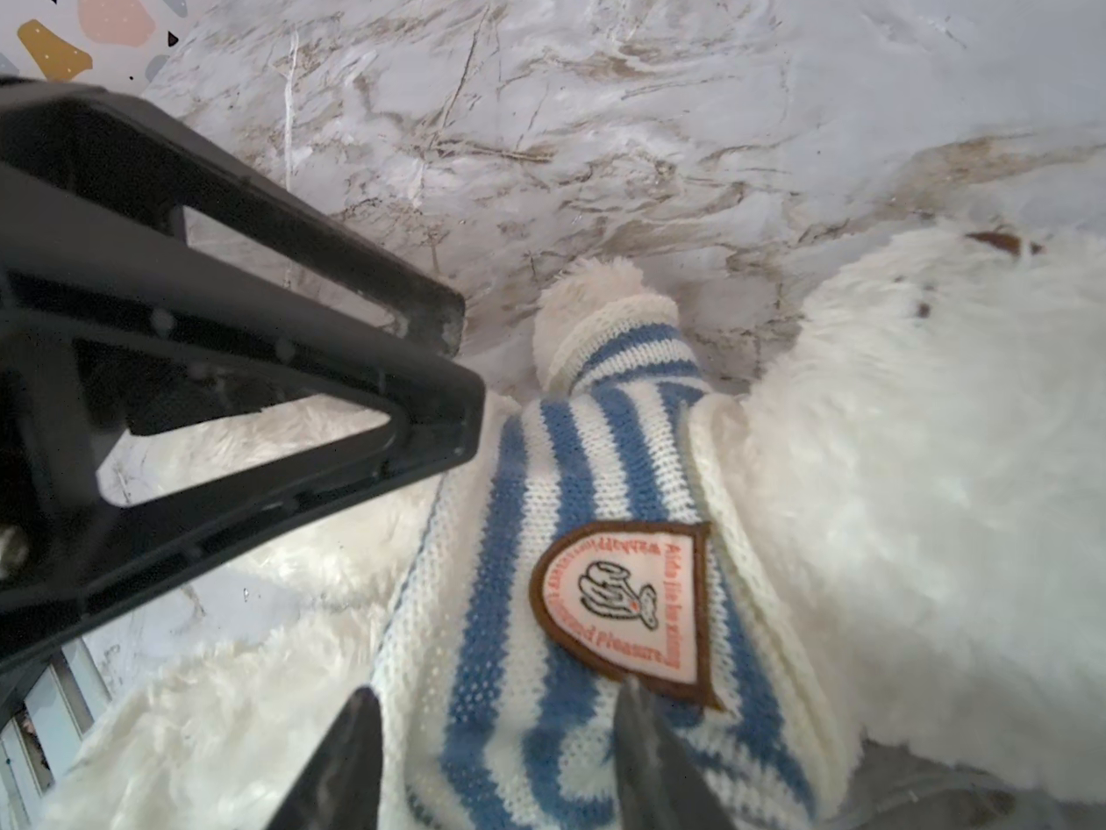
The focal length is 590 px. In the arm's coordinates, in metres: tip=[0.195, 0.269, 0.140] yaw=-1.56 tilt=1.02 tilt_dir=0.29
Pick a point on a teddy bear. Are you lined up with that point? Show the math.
Teddy bear: pixel (998, 544)
Spot straight below the gripper: (529, 716)
Error right in the image ≈ 0.084 m
Error up in the image ≈ 0.024 m
Image right, in the arm's axes = (cos(yaw), sin(yaw)) = (cos(-1.56), sin(-1.56)) = (0.011, -1.000)
Image up, in the arm's axes = (-sin(yaw), cos(yaw)) = (1.000, 0.011)
Move = error right × image right + error up × image up = 0.084 × (0.011, -1.000) + 0.024 × (1.000, 0.011) = (0.025, -0.084) m
New position = tip + move = (0.195, 0.269) + (0.025, -0.084) = (0.220, 0.185) m
Length of the move = √(0.025² + (-0.084)²) = 0.088 m
Lined up (within 0.02 m)? 0.088 ≥ 0.02, so no
